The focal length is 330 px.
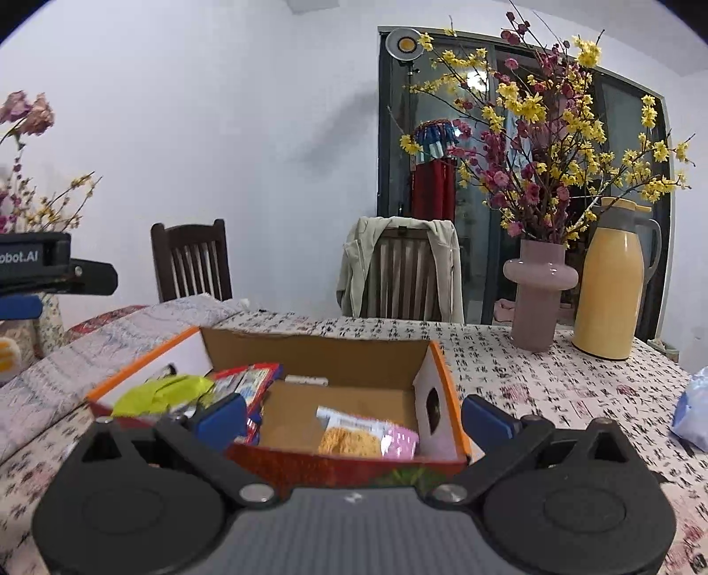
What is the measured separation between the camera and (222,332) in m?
0.43

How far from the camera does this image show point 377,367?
413mm

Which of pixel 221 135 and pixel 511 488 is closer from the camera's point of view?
pixel 511 488

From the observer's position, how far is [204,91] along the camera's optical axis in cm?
96.7

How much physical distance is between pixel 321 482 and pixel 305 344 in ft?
0.76

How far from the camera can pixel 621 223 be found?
0.45 metres

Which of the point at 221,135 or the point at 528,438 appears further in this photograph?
the point at 221,135

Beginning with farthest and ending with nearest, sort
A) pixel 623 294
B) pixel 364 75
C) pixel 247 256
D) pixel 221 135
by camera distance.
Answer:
1. pixel 364 75
2. pixel 247 256
3. pixel 221 135
4. pixel 623 294

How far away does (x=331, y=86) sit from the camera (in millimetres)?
1679

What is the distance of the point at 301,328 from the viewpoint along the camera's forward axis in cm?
64.6

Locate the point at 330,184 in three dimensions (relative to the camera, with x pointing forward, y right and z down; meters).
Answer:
(1.856, -0.151, -0.807)

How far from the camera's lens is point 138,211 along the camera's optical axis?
79.4 centimetres

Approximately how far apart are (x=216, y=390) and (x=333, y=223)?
1.72m

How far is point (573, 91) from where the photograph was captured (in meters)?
0.39

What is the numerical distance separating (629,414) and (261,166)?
177.9cm

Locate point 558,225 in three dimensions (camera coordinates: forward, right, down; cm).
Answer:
(49.7, 36.8, -16.9)

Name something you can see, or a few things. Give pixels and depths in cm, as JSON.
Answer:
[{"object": "green pack", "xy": [163, 391], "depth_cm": 24.3}, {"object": "matt brown cardboard box", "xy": [309, 354], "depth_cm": 41.8}, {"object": "pink vase", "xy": [537, 293], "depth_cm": 52.5}, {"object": "printed cloth tablecloth", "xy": [552, 376], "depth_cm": 44.3}]

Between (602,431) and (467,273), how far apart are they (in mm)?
2223
